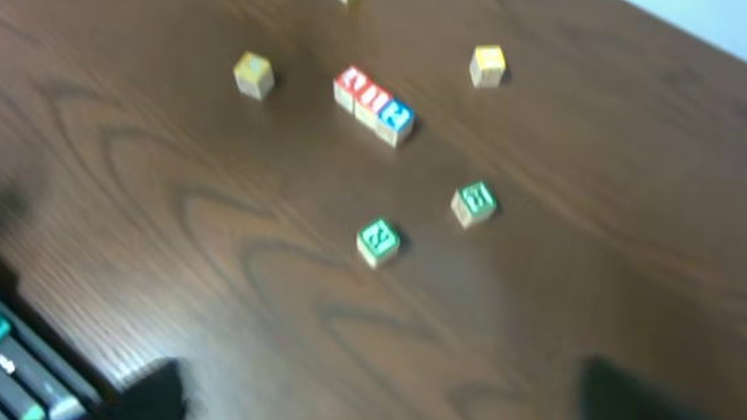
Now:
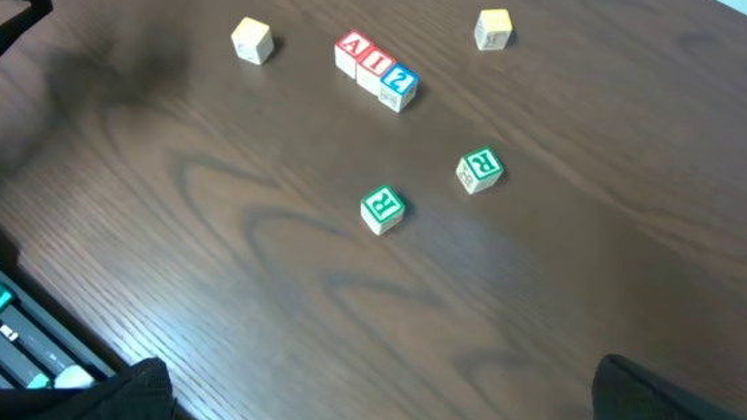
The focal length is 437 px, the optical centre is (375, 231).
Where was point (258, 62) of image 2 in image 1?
[258, 96]
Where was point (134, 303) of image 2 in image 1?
[131, 334]
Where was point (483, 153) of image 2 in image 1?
[478, 188]
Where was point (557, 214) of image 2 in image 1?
[550, 248]
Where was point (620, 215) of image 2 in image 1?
[612, 249]
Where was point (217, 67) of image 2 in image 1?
[219, 101]
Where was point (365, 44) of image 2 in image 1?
[362, 80]
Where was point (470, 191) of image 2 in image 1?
[464, 225]
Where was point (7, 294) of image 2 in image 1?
[5, 324]
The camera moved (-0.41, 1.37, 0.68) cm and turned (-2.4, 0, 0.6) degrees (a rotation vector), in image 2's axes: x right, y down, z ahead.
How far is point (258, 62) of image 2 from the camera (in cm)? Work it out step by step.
Match in image 1: (258, 96)
Lens distortion: small
Corrected for the turn = (258, 96) rotated by (2.4, 0, -0.6) degrees = (255, 77)
Disparity in y = 77 − 62 = 15 px
Pixels from centre = 77 − 231 = -154 px
Depth = (focal length × move down − pixels from centre × move ahead) ÷ disparity = (437 × 1.37 − (-154) × 0.68) ÷ 15 = (598.69 − (-104.72)) ÷ 15 = 703.41 ÷ 15 = 46.9 cm
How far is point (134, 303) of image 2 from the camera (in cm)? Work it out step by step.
Match in image 1: (131, 334)
Lens distortion: small
Corrected for the turn = (131, 334) rotated by (2.4, 0, -0.6) degrees = (134, 317)
Disparity in y = 317 − 303 = 14 px
Pixels from centre = 317 − 231 = 86 px
Depth = (focal length × move down − pixels from centre × move ahead) ÷ disparity = (437 × 1.37 − 86 × 0.68) ÷ 14 = (598.69 − 58.48) ÷ 14 = 540.21 ÷ 14 = 38.6 cm
